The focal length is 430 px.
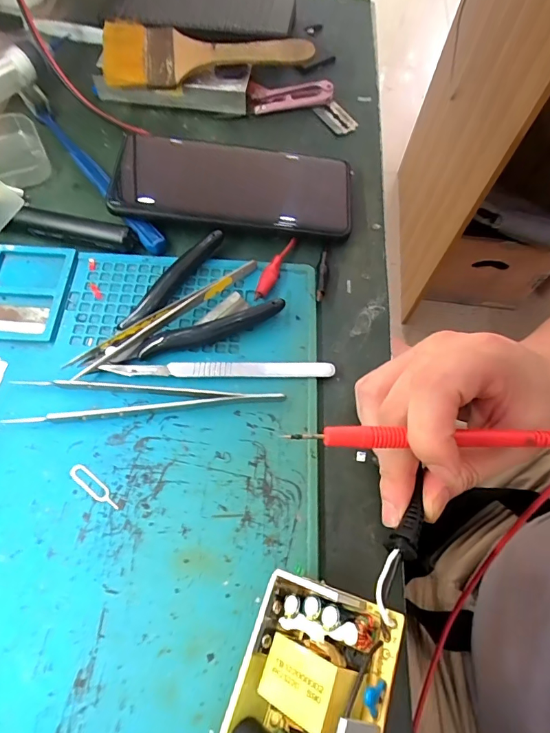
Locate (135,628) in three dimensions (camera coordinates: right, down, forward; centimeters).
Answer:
(-6.5, 12.3, 20.0)

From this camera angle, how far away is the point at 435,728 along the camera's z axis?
1.138 feet

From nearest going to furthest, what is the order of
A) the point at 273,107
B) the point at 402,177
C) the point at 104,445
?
the point at 104,445, the point at 273,107, the point at 402,177

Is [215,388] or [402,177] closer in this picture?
[215,388]

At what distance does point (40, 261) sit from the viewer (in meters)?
0.282

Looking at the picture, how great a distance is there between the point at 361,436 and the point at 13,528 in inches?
7.10

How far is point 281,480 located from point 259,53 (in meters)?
0.335

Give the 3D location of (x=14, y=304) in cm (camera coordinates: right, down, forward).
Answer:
(-16.4, -3.9, 26.9)

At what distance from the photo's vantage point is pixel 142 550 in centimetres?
21.4

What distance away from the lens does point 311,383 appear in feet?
0.836

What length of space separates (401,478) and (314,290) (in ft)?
0.447

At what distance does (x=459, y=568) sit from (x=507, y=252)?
85.2 centimetres

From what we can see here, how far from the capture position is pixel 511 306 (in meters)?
1.188

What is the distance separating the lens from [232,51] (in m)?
0.341

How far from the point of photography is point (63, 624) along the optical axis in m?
0.200

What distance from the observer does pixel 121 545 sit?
21.5 cm

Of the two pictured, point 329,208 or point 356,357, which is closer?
point 356,357

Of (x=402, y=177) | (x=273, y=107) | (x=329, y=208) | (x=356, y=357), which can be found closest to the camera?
(x=356, y=357)

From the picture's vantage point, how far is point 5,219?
284mm

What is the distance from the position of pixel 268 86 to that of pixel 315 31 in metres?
0.102

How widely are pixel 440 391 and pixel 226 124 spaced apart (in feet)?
0.977

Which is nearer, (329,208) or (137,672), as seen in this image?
(137,672)

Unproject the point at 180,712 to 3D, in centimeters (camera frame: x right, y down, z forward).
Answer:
(-4.2, 15.2, 18.8)
